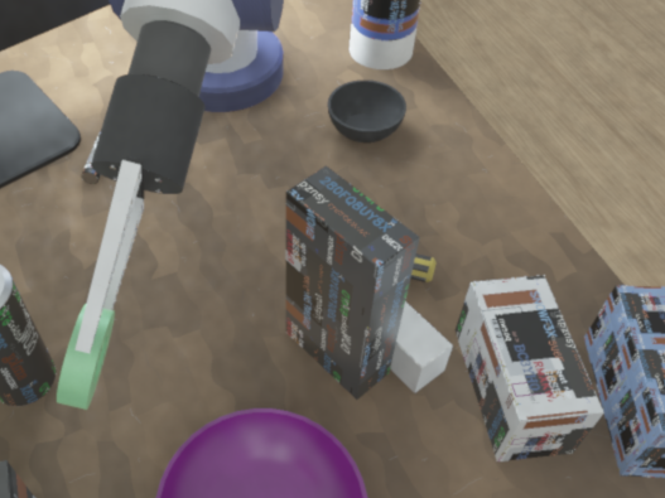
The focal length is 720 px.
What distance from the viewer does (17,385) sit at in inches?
21.46

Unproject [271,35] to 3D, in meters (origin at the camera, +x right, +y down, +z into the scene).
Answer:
(-0.071, -0.250, 0.844)

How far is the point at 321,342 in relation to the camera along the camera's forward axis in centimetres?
58.6

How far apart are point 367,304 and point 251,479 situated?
170mm

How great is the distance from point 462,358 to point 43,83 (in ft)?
1.878

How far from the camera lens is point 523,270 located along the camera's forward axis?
68.9cm

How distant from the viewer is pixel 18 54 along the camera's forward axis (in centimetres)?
86.1

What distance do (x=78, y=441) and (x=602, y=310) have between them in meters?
0.433

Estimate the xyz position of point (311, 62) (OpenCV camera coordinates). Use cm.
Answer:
(-2.6, -22.5, 87.2)

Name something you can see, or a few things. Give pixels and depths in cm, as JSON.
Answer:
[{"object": "bowl", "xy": [261, 493], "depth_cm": 53.9}]

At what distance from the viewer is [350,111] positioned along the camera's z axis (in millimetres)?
808

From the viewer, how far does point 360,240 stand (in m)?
0.469

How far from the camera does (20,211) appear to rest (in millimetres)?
705

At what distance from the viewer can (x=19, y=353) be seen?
1.714ft
